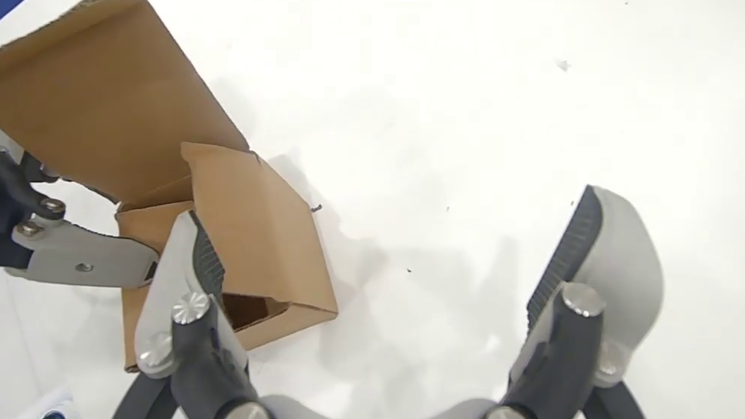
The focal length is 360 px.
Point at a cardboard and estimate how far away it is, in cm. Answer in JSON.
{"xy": [101, 94], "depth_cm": 13.7}
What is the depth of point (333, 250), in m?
0.236
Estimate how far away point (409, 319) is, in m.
0.215
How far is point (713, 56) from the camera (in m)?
0.250
